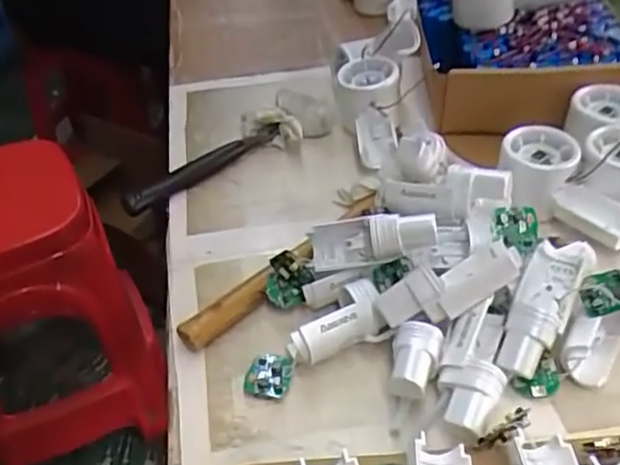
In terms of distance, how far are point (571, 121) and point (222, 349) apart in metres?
0.356

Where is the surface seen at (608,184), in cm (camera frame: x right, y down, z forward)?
(23.1, -3.8, 51.4)

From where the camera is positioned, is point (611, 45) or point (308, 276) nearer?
point (308, 276)

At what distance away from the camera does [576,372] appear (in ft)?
1.364

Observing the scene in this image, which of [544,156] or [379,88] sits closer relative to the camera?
[544,156]

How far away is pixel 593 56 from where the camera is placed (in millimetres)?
589

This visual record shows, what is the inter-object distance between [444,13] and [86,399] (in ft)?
2.728

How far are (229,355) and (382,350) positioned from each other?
0.349 feet

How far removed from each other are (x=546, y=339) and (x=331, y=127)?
30.5cm

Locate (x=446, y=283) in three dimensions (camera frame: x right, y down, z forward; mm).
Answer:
(90, 34, 432)

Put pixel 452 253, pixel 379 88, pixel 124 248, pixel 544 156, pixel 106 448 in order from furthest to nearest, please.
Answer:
pixel 124 248
pixel 106 448
pixel 379 88
pixel 544 156
pixel 452 253

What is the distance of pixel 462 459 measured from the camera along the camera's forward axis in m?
0.356

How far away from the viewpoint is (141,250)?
1293 mm

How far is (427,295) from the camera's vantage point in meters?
0.416

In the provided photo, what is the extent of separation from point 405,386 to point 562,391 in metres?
0.108

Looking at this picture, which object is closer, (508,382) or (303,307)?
(508,382)

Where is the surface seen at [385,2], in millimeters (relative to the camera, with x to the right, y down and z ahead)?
(92, -280, 790)

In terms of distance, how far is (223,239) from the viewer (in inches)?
20.87

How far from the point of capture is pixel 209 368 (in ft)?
1.446

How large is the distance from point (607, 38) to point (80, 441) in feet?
3.405

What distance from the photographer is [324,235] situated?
0.471m

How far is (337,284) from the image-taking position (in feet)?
1.495

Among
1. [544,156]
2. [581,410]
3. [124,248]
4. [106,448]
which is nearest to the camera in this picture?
[581,410]
